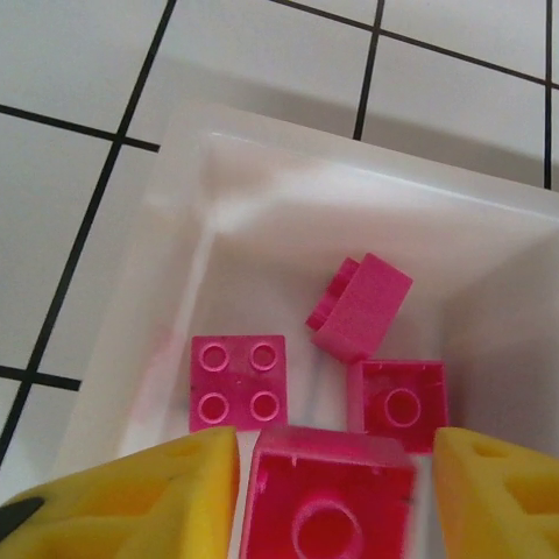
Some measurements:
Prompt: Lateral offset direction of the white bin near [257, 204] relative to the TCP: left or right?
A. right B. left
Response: B.

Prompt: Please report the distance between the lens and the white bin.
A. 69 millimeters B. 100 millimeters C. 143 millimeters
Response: C.

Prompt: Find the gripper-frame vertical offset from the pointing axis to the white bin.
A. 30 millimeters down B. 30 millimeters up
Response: B.

